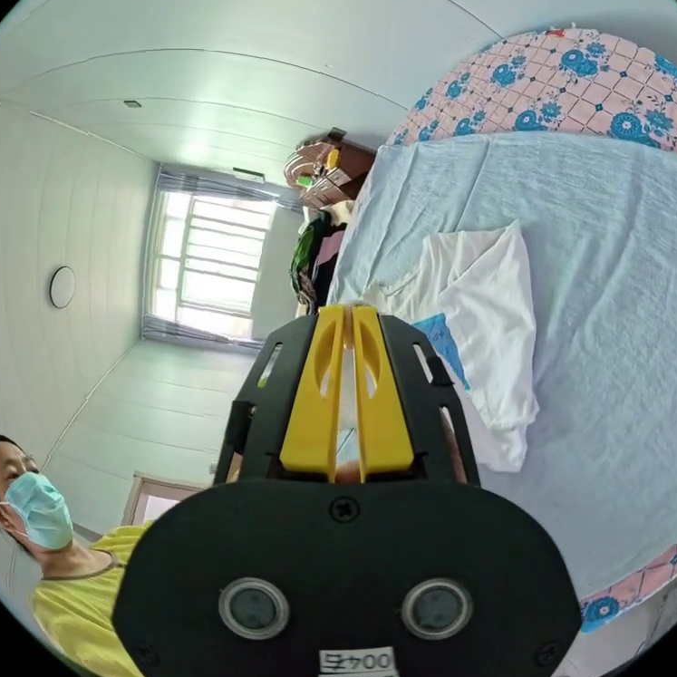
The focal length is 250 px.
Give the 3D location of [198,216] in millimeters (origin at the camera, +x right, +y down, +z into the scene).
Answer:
(-2112, -1777, 3204)

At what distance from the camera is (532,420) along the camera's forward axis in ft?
0.878

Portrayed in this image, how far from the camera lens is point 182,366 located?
3.558 meters

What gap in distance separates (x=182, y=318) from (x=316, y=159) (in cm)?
344.3

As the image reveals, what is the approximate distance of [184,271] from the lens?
3509 mm

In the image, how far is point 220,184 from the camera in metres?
2.967

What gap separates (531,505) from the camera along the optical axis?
24.4 centimetres

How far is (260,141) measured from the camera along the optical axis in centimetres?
154.4

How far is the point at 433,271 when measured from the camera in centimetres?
51.1

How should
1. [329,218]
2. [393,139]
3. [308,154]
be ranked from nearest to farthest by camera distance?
[393,139], [308,154], [329,218]

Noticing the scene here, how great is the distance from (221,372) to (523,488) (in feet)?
13.496

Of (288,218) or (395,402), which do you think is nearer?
(395,402)

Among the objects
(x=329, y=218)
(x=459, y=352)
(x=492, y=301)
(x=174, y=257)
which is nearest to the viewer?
(x=492, y=301)

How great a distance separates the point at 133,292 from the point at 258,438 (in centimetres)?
441.7

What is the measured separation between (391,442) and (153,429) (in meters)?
3.494

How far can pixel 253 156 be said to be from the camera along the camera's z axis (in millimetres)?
1951

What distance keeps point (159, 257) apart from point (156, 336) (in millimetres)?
1314

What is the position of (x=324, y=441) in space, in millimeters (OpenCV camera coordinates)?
(-4, 28, 67)

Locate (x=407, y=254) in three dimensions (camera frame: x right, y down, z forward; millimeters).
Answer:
(182, -223, 635)

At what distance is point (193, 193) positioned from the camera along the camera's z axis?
115.64 inches

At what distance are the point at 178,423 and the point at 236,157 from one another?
311.9cm

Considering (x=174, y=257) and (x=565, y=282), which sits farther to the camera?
(x=174, y=257)

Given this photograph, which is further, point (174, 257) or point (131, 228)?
point (174, 257)
